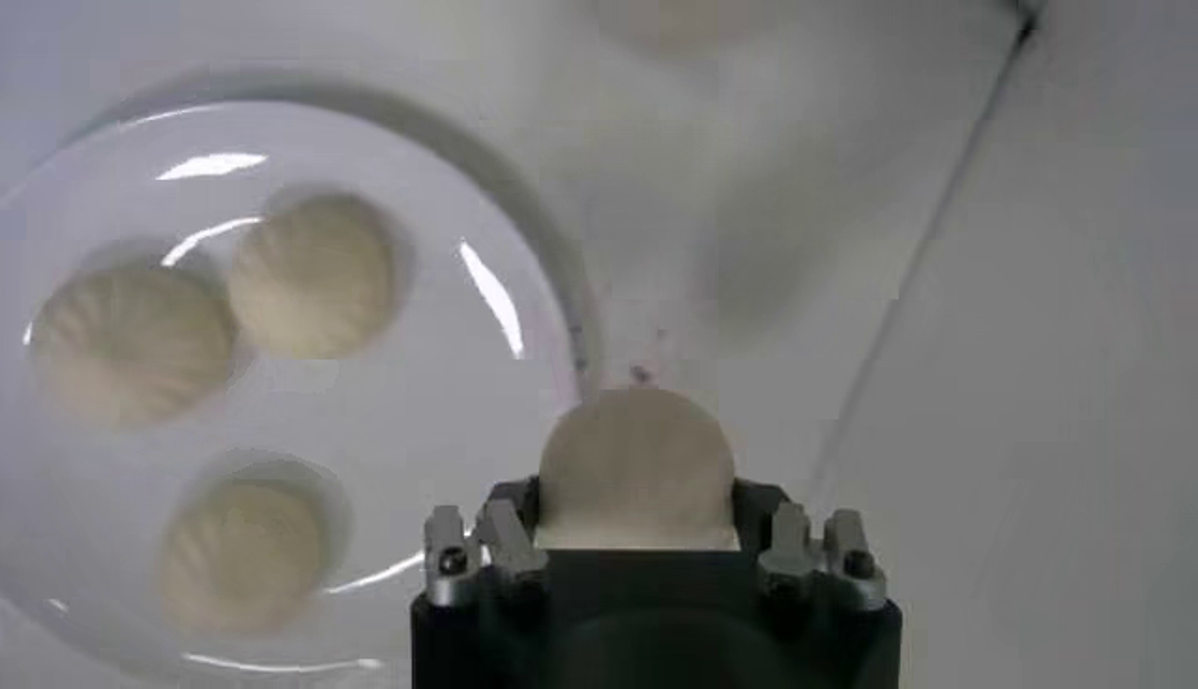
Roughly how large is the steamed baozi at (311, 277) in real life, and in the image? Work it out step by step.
Physical size: about 8.4 cm
Opposite edges: (301, 200), (323, 358)
Size in the image = sqrt((323 - 301)^2 + (358 - 200)^2) = 160 px
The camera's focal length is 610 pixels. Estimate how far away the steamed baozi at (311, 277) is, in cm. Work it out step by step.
Depth = focal length * physical size / size in the image = 610 * 8.4 / 160 = 32.0 cm
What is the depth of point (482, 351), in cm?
36.5
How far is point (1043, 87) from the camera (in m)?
0.438
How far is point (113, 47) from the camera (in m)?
0.309
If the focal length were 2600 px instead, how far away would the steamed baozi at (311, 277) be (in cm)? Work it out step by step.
Depth = focal length * physical size / size in the image = 2600 * 8.4 / 160 = 136.5 cm
